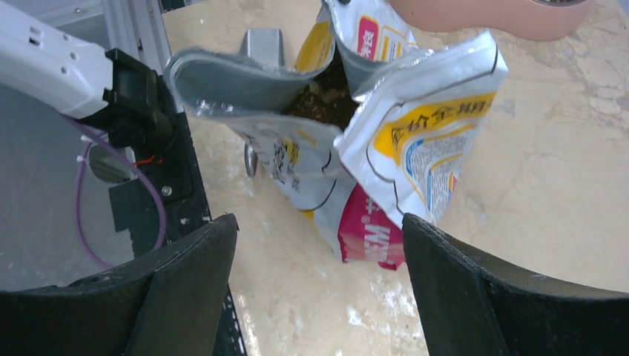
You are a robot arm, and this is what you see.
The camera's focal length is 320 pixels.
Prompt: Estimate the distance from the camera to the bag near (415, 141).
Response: Approx. 22.7 cm

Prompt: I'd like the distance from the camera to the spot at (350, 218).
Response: Approx. 27.0 cm

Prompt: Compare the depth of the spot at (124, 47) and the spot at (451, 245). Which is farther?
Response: The spot at (124, 47)

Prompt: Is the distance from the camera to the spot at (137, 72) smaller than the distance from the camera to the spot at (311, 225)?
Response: Yes

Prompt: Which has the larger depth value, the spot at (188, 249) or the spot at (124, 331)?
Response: The spot at (188, 249)

